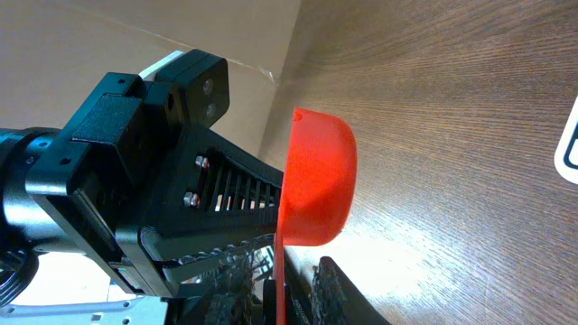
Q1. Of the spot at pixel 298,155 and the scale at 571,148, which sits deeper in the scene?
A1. It would be the scale at 571,148.

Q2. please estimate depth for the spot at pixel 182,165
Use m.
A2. The spot at pixel 182,165 sits about 0.127 m away.

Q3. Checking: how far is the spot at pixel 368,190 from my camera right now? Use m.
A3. Its depth is about 0.324 m.

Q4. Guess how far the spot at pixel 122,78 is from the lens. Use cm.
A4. Depth: 12.0 cm.

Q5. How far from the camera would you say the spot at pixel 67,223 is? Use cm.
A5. Depth: 9.8 cm.

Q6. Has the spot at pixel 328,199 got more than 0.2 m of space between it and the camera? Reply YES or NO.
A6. NO

